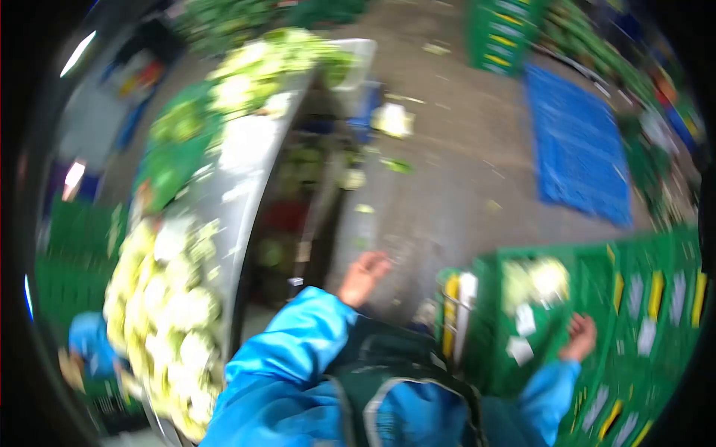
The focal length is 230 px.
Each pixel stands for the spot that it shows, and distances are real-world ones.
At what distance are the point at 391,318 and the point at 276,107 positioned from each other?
112.3cm

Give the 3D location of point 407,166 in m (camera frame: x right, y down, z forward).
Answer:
(0.230, -0.335, 1.353)

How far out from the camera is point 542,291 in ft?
1.506

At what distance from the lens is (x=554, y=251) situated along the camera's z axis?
1.048 m

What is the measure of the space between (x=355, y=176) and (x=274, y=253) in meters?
0.706

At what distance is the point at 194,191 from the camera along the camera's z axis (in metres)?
0.693

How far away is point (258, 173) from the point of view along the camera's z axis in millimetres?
591

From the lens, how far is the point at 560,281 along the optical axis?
17.54 inches

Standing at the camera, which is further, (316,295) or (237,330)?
(237,330)

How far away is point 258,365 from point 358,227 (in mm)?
1139

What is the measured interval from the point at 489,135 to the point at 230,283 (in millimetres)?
1483

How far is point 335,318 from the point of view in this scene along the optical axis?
1.153 feet

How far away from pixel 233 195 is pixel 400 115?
3.900 ft

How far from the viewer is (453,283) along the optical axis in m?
0.647

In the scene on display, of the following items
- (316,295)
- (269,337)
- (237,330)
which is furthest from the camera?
(237,330)

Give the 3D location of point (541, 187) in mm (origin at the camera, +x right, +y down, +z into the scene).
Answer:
(1002, -200, 1048)

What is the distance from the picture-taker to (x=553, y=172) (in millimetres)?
1017

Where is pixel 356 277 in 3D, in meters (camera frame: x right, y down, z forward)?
(-0.025, 0.102, 0.408)

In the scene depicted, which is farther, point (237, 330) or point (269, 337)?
point (237, 330)

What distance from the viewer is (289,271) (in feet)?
3.039

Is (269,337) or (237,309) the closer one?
(269,337)

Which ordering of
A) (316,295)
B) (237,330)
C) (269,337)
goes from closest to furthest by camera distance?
(269,337) → (316,295) → (237,330)

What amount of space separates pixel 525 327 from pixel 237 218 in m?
0.921
